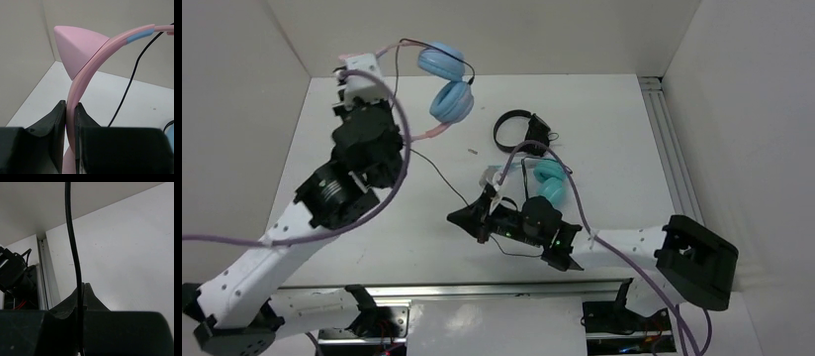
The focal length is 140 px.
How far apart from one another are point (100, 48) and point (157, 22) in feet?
1.632

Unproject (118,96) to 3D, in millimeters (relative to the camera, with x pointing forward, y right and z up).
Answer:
(685, 149, -44)

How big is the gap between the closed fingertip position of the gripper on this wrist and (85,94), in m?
0.540

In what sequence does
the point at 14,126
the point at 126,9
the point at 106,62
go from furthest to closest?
the point at 106,62, the point at 14,126, the point at 126,9

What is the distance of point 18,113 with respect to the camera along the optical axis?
61.7cm

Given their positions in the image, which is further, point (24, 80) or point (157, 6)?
point (24, 80)

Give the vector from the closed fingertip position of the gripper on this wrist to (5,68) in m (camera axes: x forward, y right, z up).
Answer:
(0.358, -0.286, 0.088)

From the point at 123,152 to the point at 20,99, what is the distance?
2.231 ft

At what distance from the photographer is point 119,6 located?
50.6 centimetres

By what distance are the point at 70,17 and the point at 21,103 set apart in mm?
445

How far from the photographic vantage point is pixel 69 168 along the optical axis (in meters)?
0.159

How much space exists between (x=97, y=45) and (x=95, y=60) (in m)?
0.012

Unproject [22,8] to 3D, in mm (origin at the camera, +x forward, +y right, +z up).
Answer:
(516, -242, 296)

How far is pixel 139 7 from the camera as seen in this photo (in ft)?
1.602

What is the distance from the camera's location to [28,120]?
1.955 ft

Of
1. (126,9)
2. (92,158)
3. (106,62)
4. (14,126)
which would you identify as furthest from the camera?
(106,62)

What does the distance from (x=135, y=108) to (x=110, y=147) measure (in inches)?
25.63

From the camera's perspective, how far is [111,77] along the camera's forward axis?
76.3 cm

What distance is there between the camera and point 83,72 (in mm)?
111

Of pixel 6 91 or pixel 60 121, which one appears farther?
pixel 6 91

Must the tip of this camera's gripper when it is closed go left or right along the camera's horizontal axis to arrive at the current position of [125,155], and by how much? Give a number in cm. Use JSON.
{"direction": "right", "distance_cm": 2.5}

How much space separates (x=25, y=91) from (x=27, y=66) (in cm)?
11.8

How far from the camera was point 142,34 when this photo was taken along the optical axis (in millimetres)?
110

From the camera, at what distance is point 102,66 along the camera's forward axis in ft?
2.484

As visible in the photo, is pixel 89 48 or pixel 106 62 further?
pixel 106 62

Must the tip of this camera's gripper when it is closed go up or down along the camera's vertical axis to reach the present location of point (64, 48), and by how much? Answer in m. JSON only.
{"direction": "up", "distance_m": 0.050}

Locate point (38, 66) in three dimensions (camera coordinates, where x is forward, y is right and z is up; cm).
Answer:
(71.0, -24.5, 10.2)
